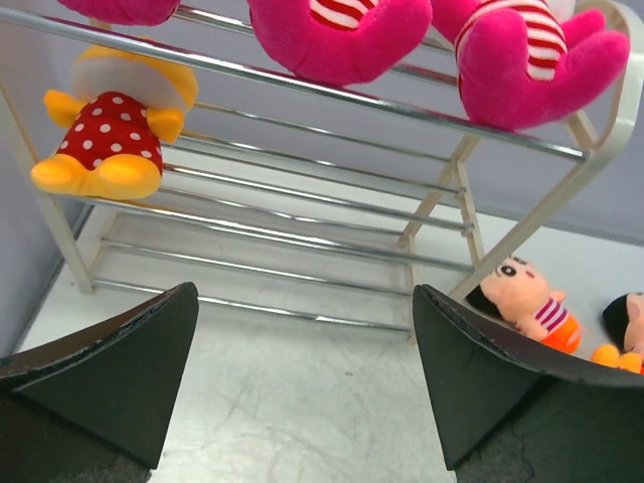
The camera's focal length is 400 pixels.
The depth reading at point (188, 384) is 46.6 centimeters.
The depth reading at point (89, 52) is 36.3 centimeters.
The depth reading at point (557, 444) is 6.1 centimeters.
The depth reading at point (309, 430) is 46.7 centimeters.
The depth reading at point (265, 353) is 50.9 centimeters.
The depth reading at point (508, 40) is 22.3 centimeters.
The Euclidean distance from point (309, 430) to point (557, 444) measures 45.0 centimeters.
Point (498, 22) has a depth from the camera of 21.9 centimeters.
